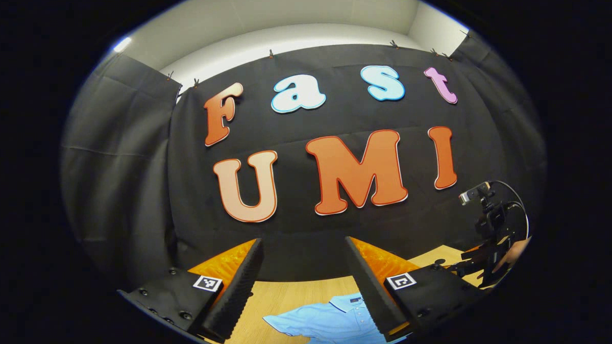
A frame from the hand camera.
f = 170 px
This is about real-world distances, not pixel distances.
Q1. distance the spot at [393, 239] and the spot at [233, 190]
A1. 71.4 cm

Q2. distance the spot at [382, 200] and the spot at [285, 250]
A2. 46.4 cm

Q3. distance the spot at [432, 224] and the spot at [249, 167]
A3. 84.6 cm

Q4. Along the viewing direction, how far away is the spot at [249, 167]?
A4. 65.2 cm

